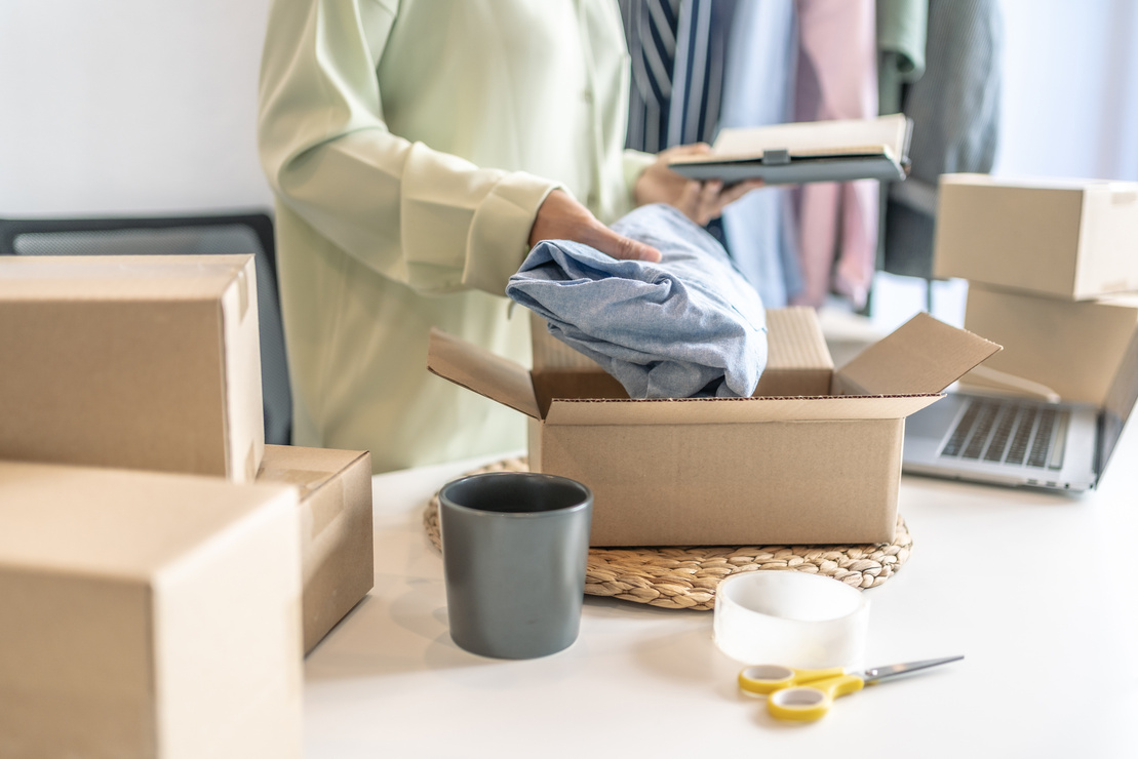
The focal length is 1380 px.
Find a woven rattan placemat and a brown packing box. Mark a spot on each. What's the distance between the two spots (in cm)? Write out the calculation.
Woven rattan placemat: pixel (713, 563), depth ≈ 89.9 cm
Brown packing box: pixel (733, 440), depth ≈ 90.1 cm
Offset in the image plane ≈ 8.1 cm
Depth offset = 90.1 − 89.9 = 0.2 cm
Total distance = √(offset in the image plane² + depth offset²) = √(8.1² + 0.2²) = 8.1 cm
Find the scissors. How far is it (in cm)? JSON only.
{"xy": [818, 686], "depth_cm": 76.1}
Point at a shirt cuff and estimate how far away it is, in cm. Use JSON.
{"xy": [503, 231], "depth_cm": 103.5}
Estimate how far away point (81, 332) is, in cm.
70.0
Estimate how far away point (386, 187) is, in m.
1.091
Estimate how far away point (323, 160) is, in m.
1.108
